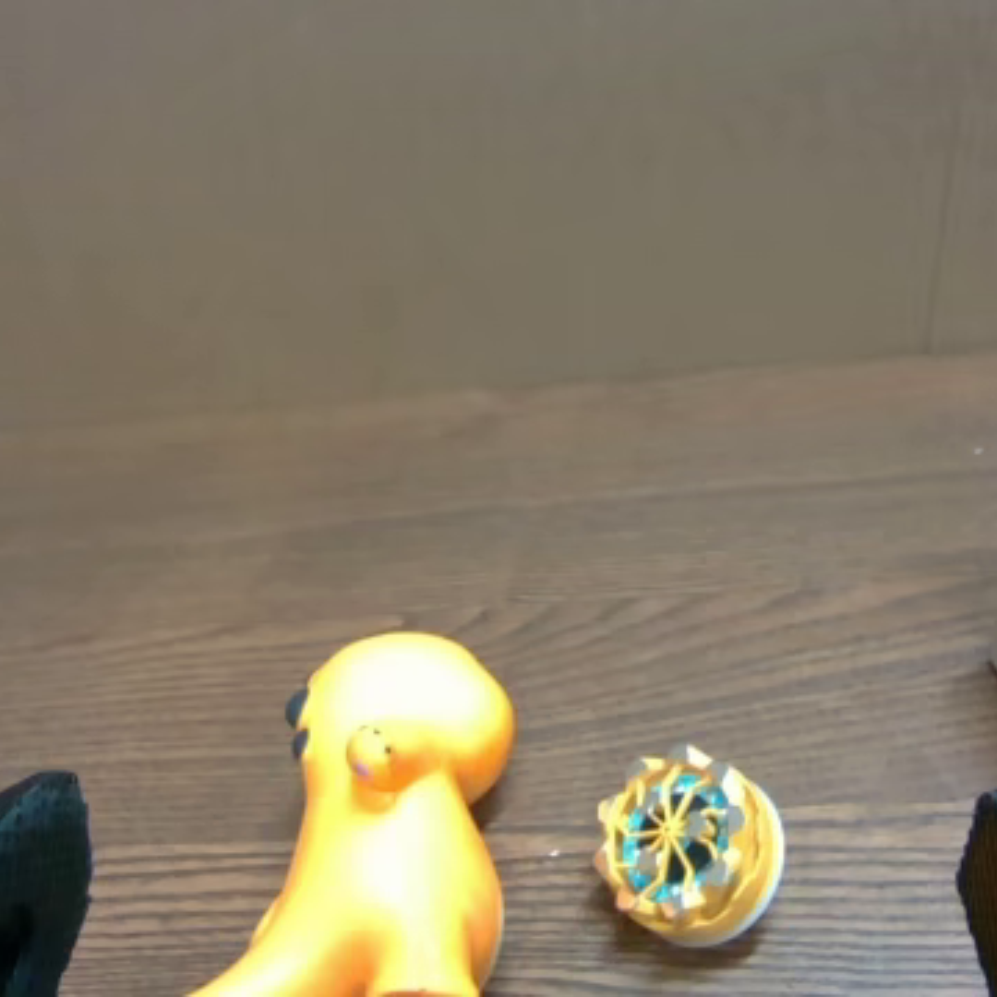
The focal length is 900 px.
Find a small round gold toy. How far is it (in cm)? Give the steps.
Location: (690, 854)
Edge pixels: (624, 792), (762, 912)
Apparent size = √((762 - 624)² + (912 - 792)²) = 183 px
Physical size ≈ 4.9 cm
Depth = focal length × physical size / apparent size = 900 × 4.9 / 183 = 24.1 cm
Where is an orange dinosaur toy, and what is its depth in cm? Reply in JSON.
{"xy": [383, 918], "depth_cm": 20.3}
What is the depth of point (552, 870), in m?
0.28
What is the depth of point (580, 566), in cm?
42.2
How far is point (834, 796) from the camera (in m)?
0.29
